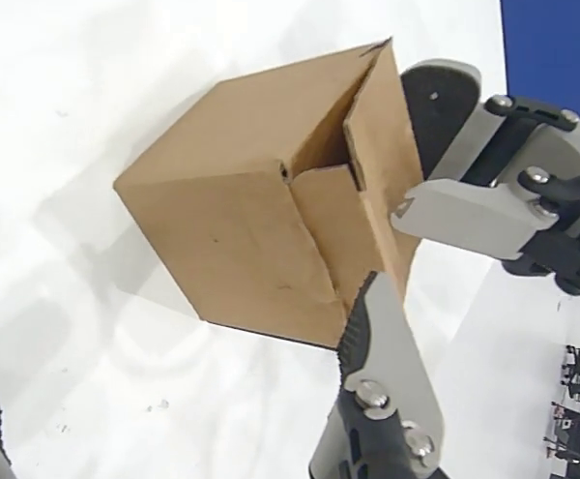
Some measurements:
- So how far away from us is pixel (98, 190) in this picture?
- The camera is 168 millimetres from pixel (98, 190).
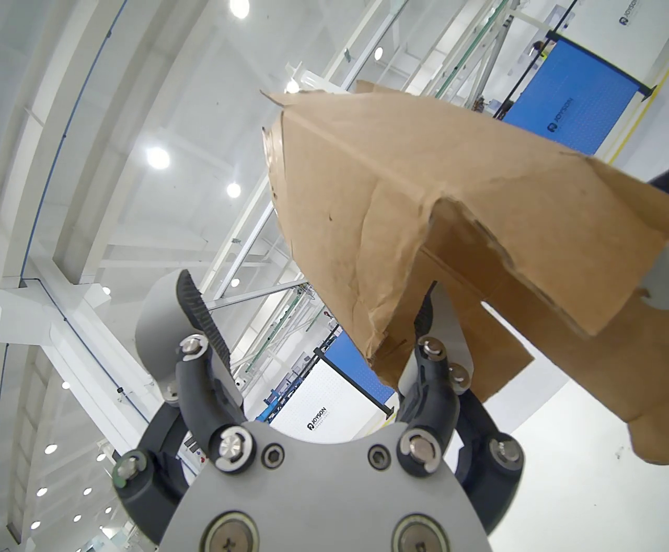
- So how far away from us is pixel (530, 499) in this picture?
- The camera is 263 millimetres from pixel (530, 499).
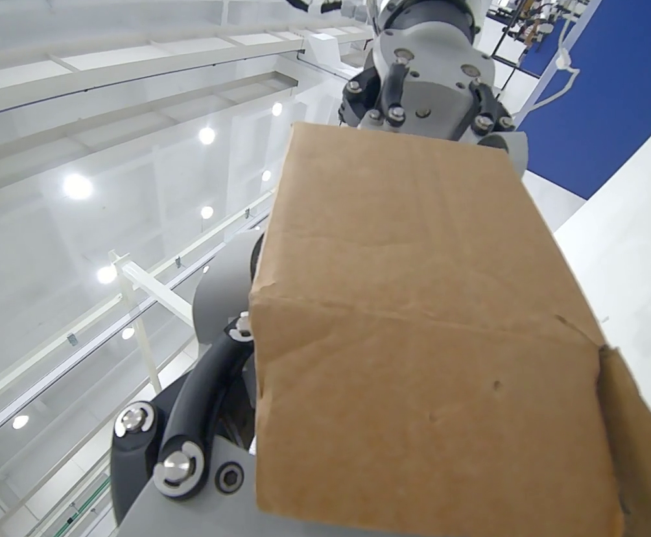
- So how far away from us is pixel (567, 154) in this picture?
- The camera is 874 millimetres from pixel (567, 154).
